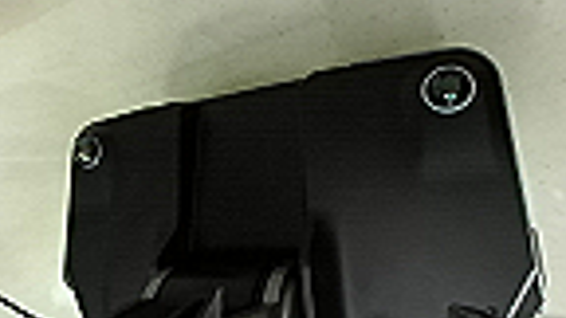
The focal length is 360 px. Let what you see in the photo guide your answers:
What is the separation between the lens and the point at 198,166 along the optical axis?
543 mm

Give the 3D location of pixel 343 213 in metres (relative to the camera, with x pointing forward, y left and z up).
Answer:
(0.417, -0.071, -0.064)

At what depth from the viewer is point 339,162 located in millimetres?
427

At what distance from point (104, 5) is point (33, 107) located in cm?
37.3

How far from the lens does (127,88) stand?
0.92m

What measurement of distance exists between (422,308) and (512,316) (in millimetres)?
84

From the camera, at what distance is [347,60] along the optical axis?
28.96 inches

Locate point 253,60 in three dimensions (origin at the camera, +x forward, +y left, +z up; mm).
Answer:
(804, 67, 224)

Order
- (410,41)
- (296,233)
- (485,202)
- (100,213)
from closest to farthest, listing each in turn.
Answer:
(485,202), (296,233), (100,213), (410,41)

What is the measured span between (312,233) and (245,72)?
497mm

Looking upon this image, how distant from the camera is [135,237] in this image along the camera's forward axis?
20.57 inches

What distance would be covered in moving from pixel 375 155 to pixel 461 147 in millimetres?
92

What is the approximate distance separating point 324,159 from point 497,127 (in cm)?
18.9

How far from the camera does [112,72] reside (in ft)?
3.07

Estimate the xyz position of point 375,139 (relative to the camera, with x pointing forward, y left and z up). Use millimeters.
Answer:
(420, -109, 23)

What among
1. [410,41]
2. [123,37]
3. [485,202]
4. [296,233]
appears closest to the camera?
[485,202]

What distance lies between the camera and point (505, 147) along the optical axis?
38.0 cm

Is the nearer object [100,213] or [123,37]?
[100,213]

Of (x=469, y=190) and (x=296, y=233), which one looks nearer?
(x=469, y=190)

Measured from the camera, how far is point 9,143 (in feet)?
3.49

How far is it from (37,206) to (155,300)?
85.8cm

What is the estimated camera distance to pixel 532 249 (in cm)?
36.1

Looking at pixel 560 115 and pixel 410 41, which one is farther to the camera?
pixel 410 41
